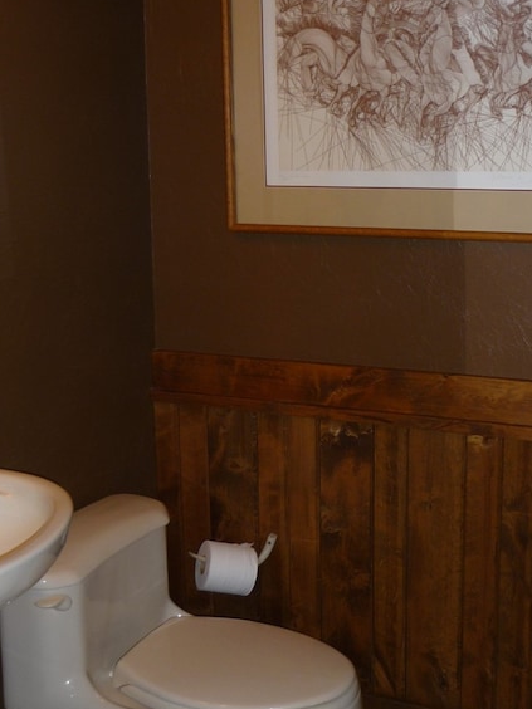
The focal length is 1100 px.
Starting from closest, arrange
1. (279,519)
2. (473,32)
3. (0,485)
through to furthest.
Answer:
1. (0,485)
2. (473,32)
3. (279,519)

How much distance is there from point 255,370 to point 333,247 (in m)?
0.37

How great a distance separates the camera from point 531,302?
8.00ft

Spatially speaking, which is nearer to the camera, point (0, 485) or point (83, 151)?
point (0, 485)

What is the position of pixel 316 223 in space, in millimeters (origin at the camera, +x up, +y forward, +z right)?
(314, 2613, 120)

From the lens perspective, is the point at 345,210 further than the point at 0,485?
Yes

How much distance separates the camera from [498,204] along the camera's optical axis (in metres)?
2.42

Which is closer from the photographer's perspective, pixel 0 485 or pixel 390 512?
pixel 0 485

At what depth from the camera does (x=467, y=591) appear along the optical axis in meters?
2.62

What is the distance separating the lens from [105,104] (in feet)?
8.54

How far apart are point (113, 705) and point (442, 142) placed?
1409 millimetres

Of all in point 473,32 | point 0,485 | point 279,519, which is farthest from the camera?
point 279,519

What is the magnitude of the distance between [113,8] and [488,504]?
4.82 ft

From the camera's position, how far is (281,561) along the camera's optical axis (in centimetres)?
282

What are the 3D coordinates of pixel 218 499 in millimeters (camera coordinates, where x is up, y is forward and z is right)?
(-378, 2867, -125)

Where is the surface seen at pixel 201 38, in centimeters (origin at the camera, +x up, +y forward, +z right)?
(77, 265, -16)

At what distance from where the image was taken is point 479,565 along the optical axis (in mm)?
2599

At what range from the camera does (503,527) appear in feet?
8.40

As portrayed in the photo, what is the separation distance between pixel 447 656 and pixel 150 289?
1.18 metres

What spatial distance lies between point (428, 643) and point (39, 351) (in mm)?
1172

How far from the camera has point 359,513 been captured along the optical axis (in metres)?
2.70

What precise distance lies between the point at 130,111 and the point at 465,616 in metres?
1.47

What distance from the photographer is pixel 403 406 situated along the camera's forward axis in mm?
2603
